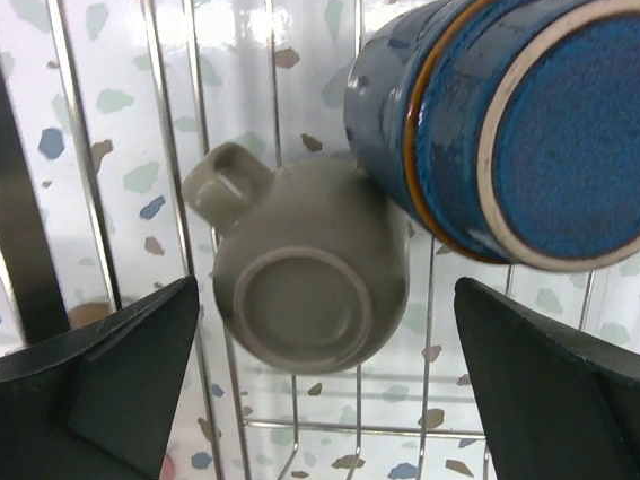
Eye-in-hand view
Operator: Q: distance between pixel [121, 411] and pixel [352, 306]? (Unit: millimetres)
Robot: 60mm
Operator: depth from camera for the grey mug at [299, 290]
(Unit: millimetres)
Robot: 122mm
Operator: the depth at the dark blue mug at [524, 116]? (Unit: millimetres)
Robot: 74mm
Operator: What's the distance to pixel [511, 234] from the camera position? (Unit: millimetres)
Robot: 82mm
